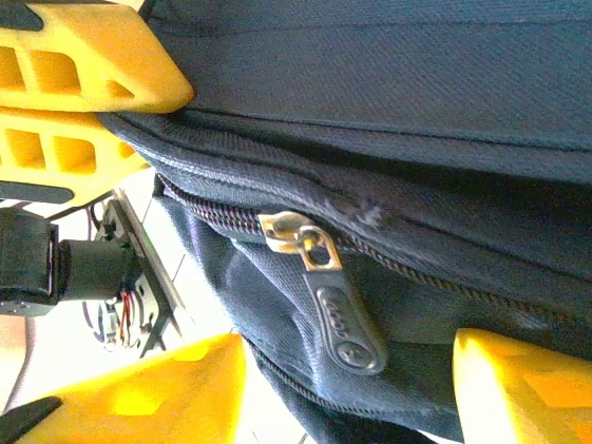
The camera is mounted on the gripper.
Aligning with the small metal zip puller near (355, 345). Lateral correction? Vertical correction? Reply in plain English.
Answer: 0.002 meters to the right and 0.001 meters up in the gripper's own frame.
